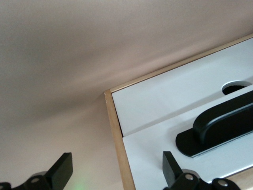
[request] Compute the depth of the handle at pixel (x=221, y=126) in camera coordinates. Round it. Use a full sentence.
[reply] The camera sees the handle at pixel (x=221, y=126) at a depth of 0.16 m.
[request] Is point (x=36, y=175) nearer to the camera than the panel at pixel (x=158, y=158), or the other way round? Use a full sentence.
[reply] Out of the panel at pixel (x=158, y=158) and point (x=36, y=175), closest to the camera is point (x=36, y=175).
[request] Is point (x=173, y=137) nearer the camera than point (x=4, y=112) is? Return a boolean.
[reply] true
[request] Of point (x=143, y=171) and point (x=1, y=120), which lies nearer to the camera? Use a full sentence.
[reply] Looking at point (x=143, y=171) and point (x=1, y=120), the camera sits closer to point (x=143, y=171).
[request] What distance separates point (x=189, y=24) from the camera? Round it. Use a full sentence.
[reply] In camera coordinates, point (x=189, y=24) has a depth of 0.25 m.
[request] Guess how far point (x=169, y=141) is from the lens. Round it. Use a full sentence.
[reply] Point (x=169, y=141) lies at roughly 0.18 m from the camera.
